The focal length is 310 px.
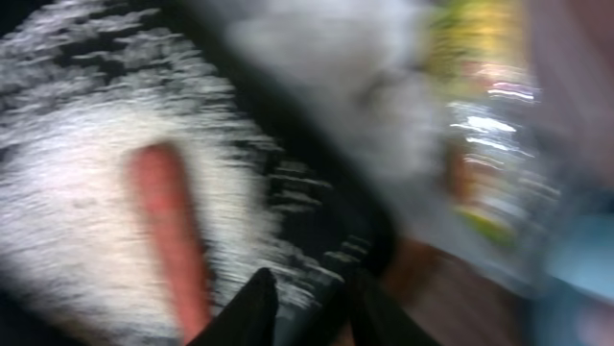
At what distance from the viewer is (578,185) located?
30.0 centimetres

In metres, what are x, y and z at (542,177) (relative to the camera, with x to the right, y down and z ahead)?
(0.215, 0.004, 0.285)

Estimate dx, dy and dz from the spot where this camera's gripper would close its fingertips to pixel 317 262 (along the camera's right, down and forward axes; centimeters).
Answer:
(0.6, 2.9, 12.4)

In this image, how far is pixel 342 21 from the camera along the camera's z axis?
0.21 meters

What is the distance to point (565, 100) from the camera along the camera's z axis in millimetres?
300

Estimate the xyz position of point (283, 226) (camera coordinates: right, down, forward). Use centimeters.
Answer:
(-1.8, 3.6, 21.4)

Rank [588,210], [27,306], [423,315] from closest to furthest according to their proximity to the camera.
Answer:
1. [27,306]
2. [423,315]
3. [588,210]

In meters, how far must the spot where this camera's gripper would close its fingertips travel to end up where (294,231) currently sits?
0.12

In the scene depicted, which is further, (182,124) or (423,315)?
(423,315)

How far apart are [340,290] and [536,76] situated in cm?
27.3

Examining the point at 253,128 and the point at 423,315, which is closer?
the point at 253,128

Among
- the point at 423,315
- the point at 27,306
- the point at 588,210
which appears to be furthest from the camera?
the point at 588,210

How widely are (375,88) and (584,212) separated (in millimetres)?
249

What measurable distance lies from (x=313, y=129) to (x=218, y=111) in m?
0.07

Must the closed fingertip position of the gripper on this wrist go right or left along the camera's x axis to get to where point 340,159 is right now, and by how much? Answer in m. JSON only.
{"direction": "right", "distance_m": 0.023}

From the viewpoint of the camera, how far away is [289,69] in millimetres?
212

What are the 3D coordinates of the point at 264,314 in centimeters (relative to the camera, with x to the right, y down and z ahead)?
(-1.2, 3.6, 8.0)

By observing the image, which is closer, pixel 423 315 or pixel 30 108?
pixel 30 108

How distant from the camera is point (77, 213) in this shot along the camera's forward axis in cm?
17.8

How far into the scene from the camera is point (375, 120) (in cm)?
22.2

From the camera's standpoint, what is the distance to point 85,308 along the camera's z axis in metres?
0.18

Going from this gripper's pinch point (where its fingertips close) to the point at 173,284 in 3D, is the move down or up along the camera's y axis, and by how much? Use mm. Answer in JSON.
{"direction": "down", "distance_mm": 29}

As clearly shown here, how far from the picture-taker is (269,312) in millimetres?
88

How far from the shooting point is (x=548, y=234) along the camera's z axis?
28.2cm

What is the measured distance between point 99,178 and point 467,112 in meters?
0.23

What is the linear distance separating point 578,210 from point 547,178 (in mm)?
50
